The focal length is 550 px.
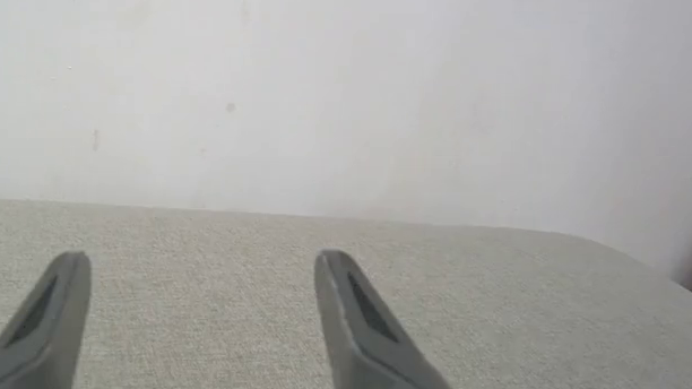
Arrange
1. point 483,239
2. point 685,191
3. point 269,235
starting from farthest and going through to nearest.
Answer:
point 685,191, point 483,239, point 269,235

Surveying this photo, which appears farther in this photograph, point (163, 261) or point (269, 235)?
point (269, 235)

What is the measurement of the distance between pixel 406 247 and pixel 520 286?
88 mm

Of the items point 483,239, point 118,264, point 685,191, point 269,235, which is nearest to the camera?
point 118,264

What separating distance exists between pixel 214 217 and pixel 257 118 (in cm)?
19.7

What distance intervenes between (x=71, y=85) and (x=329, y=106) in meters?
0.259

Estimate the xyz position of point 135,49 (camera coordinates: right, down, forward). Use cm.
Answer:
(-18.5, -13.0, 47.1)

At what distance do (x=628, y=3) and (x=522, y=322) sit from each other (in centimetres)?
47.7

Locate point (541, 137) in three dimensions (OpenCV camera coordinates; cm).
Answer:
(23.5, -6.9, 75.5)

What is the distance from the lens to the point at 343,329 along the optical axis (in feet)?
0.290

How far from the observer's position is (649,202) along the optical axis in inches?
36.57

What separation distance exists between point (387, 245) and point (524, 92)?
35.4 centimetres

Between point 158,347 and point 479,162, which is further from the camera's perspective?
point 479,162

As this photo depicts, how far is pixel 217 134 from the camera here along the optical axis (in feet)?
1.798

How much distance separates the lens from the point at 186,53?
1.625 feet

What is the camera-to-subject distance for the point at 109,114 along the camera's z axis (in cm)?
48.7

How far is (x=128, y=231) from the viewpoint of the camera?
1.085 ft

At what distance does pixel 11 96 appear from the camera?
0.439 meters

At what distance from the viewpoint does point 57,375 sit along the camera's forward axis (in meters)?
0.074

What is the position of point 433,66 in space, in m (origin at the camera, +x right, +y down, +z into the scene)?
(0.088, -0.135, 0.627)

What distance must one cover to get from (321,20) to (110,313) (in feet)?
1.241

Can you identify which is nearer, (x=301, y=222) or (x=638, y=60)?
(x=301, y=222)

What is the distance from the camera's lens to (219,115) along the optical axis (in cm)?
54.1
